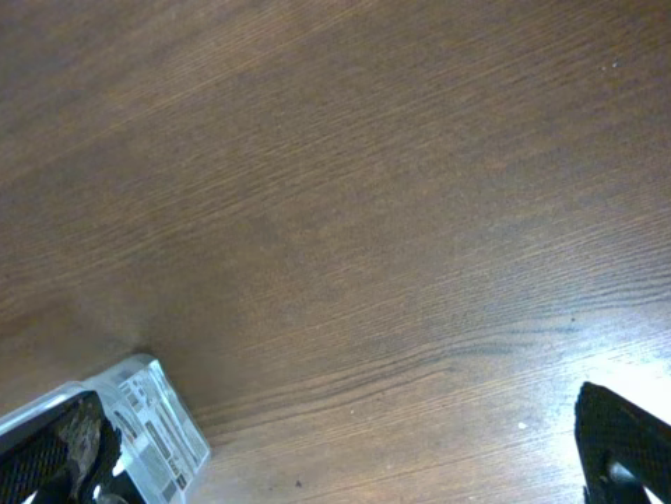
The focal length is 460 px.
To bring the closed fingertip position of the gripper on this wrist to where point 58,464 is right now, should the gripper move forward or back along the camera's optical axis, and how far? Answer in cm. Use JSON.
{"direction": "back", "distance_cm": 2.2}

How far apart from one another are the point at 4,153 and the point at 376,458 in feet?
1.322

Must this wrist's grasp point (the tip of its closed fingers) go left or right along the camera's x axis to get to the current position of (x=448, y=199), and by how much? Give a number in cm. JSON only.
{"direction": "right", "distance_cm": 8.6}

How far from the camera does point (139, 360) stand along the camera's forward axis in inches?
14.76

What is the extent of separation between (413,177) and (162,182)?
0.649 ft

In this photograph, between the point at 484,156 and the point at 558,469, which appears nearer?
the point at 484,156

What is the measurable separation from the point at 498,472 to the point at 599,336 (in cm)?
13.2

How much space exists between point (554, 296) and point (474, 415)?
0.111 meters

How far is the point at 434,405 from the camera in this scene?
14.20 inches

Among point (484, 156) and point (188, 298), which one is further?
point (188, 298)

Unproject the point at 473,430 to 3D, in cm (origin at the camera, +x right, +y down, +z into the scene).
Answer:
(10.8, 14.1, 36.0)

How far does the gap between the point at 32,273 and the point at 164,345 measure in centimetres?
13.3

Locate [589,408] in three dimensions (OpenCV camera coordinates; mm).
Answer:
(48, 29, 86)

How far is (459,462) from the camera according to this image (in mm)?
365

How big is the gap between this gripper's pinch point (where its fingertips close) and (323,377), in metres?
0.281

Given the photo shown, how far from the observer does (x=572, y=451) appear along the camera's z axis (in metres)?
0.090

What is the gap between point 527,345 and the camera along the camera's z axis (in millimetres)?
347

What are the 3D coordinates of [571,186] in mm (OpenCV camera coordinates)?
(169, -47, 329)

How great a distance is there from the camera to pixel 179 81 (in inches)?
13.76

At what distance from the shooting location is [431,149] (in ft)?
1.102

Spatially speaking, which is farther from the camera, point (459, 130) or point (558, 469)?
point (558, 469)

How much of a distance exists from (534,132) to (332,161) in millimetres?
147

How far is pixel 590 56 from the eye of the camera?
0.317 meters

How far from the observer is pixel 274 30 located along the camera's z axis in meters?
0.337

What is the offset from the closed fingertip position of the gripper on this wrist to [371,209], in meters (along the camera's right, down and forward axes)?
(0.030, -0.067, 0.251)
